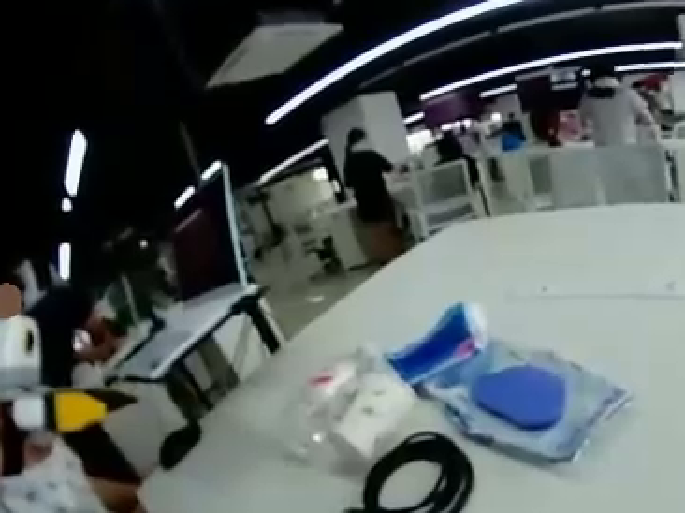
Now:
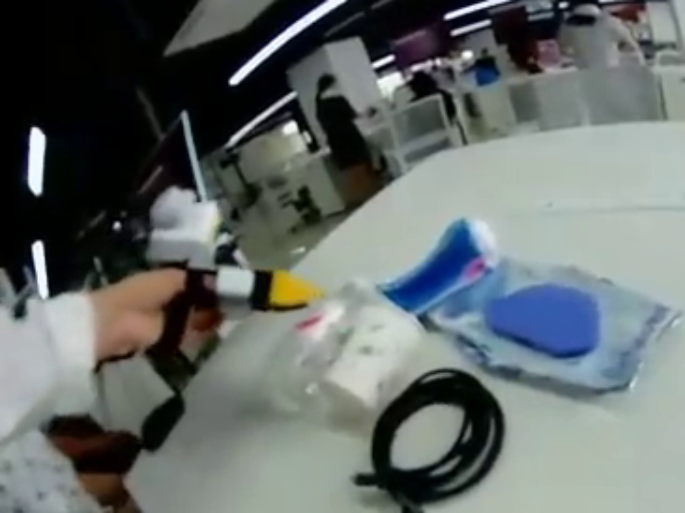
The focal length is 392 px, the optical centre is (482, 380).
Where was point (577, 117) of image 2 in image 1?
[590, 192]
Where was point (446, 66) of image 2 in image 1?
[473, 128]
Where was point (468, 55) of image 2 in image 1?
[497, 117]
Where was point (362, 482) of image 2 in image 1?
out of view
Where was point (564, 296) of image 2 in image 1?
[538, 377]
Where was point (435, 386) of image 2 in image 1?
[420, 446]
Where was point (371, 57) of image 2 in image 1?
[403, 112]
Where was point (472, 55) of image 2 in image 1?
[500, 118]
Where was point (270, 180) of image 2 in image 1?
[296, 225]
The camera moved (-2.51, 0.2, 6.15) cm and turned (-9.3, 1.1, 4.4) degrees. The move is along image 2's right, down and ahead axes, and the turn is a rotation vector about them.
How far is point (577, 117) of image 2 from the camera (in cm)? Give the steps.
Same point in image 1: (590, 192)
Lens distortion: too large to triangulate
Depth ≈ 111.2 cm
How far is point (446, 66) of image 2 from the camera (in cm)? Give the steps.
Same point in image 1: (473, 128)
Lens distortion: too large to triangulate
Depth ≈ 272.5 cm
